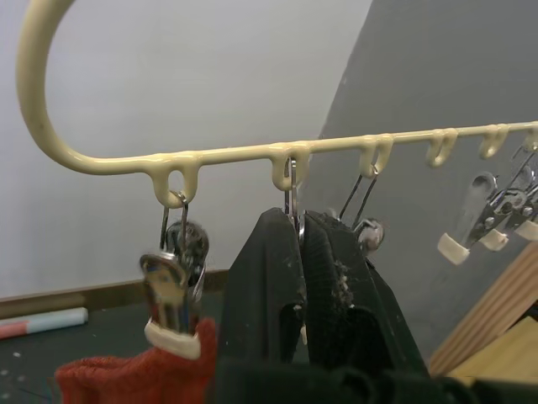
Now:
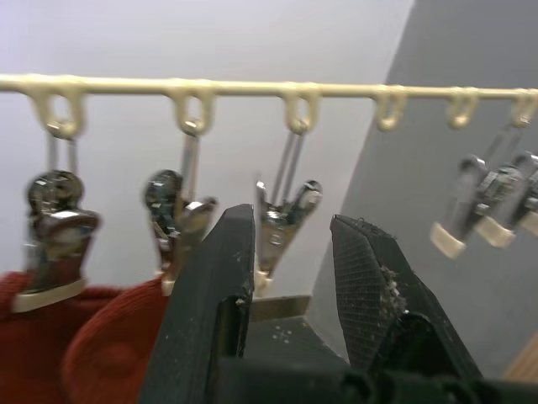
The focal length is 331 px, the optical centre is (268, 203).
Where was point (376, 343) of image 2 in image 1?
on the gripper
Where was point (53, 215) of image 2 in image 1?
moved
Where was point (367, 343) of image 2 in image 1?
on the gripper
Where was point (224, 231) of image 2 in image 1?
on the gripper
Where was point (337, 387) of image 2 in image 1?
on the gripper
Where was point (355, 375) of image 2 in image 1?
on the gripper
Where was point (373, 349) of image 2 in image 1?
on the gripper
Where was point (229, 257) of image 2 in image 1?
on the gripper
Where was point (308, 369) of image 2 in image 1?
on the gripper
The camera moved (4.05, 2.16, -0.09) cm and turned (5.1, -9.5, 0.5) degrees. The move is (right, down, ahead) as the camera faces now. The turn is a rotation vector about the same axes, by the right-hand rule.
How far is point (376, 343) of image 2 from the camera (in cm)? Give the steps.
Match in image 1: it moves with the camera, so can't triangulate
Estimated depth: about 6.6 cm
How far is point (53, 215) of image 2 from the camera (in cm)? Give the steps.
Match in image 1: it moved, so can't triangulate
Estimated depth: about 13.0 cm
